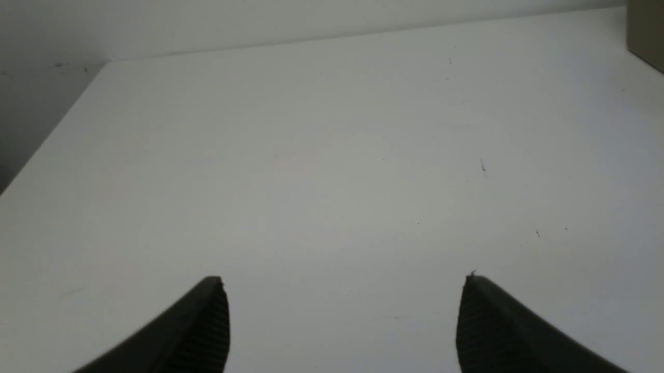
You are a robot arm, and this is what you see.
- Tell me the distance between the camera and the spot at <478, 175>. [mm]
- ~348 millimetres.
- Is the spot at <18, 34> nearer to the point the photo was taken from than the spot at <173, 175>? Answer yes or no.
- No.
- Estimate depth: the spot at <580, 215>. [mm]
- ~309 millimetres.
- How far does the camera sit from the spot at <198, 177>? [mm]
- ~389 millimetres.
- What's the distance from my viewpoint to the spot at <480, 49>? [mm]
- ~493 millimetres.
- How far is the spot at <3, 208> from me, looking through this camera? [mm]
- ~389 millimetres.
- For the log: distance between the spot at <198, 177> and the spot at <580, 215>? [mm]
- ~287 millimetres.
- Q: distance between the spot at <478, 175> and the spot at <3, 208>? [mm]
- ~384 millimetres.
